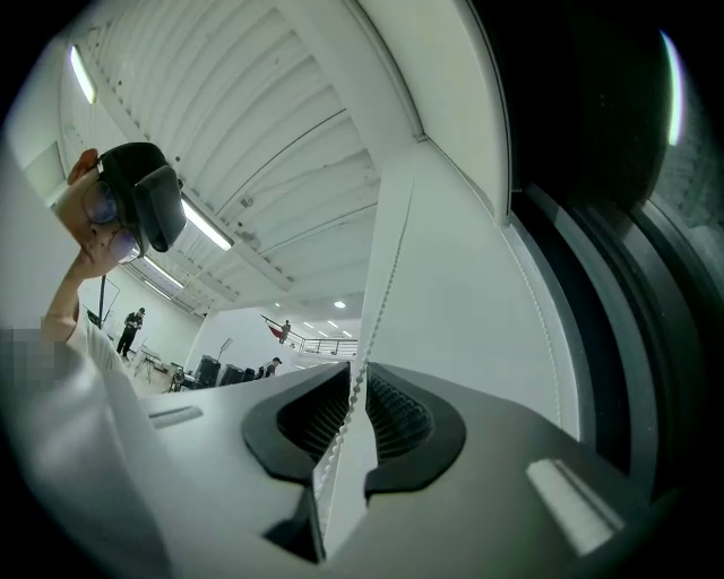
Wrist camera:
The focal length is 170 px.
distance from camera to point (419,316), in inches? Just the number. 7.6
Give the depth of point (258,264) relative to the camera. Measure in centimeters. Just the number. 193.8
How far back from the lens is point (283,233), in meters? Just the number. 1.636
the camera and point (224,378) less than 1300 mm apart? no
